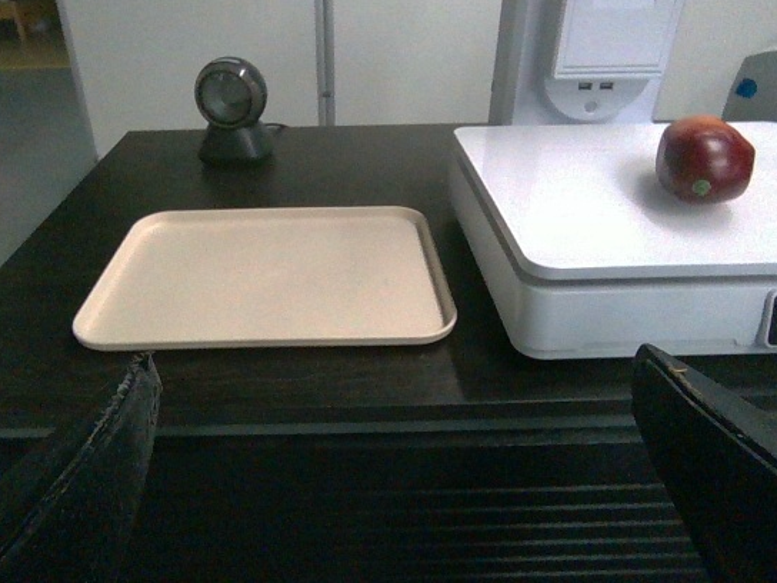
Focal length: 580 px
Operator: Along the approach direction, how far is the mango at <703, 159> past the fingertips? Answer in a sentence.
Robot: It's 30.3 centimetres.
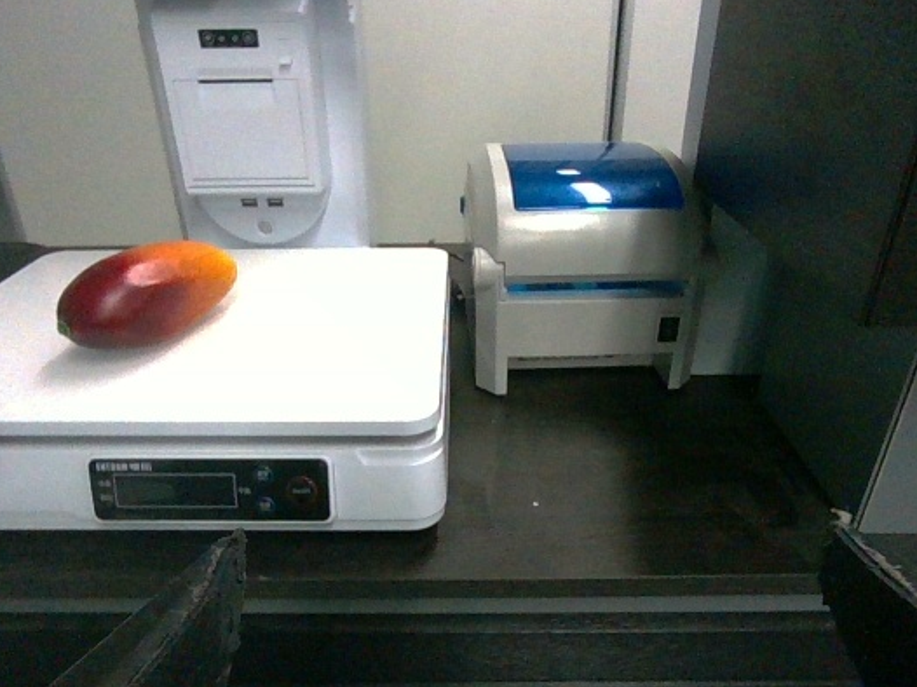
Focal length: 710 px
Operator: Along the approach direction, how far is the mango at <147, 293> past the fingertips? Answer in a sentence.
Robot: It's 31.2 centimetres.
